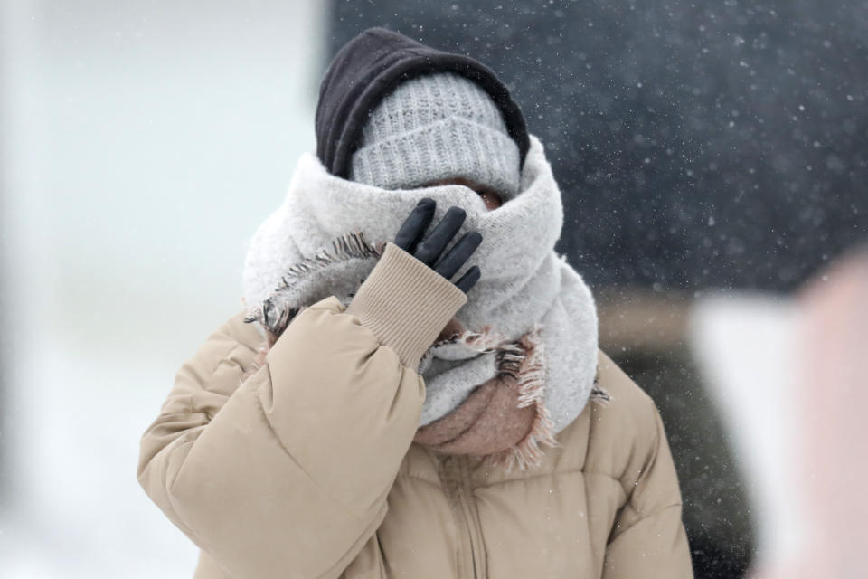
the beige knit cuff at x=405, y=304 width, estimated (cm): 9.7
